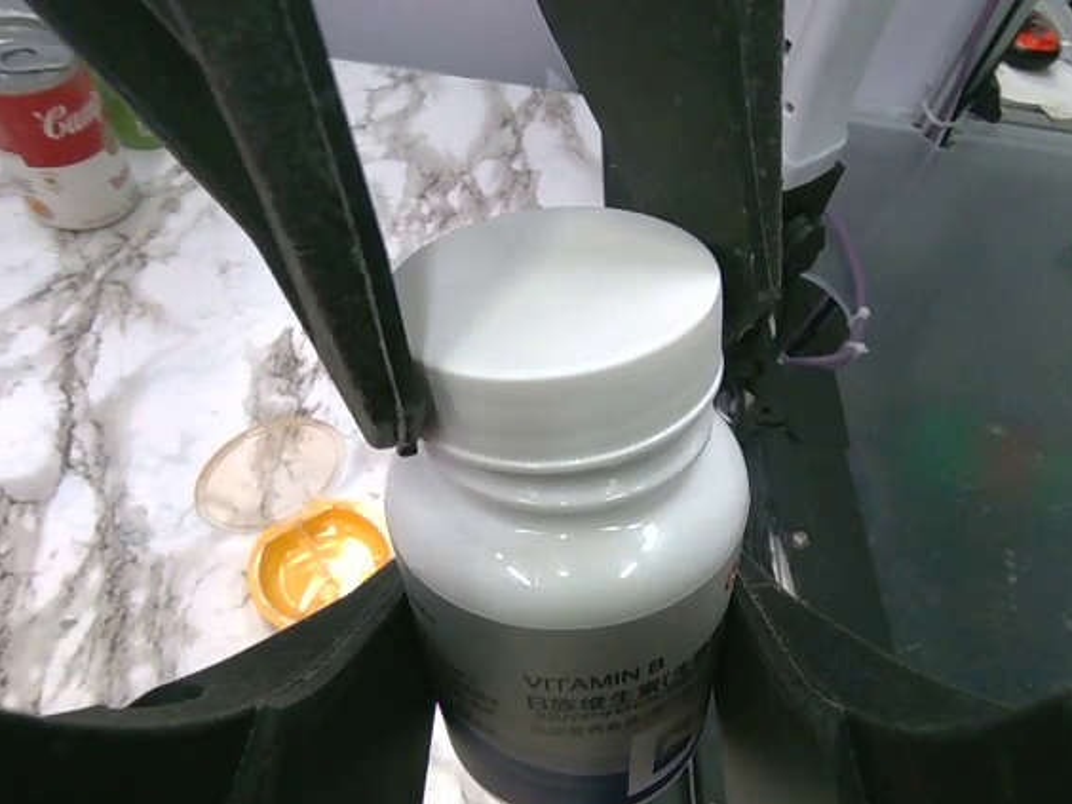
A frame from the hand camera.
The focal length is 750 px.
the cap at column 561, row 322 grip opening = 0.03 m
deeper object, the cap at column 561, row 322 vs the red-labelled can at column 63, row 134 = The red-labelled can
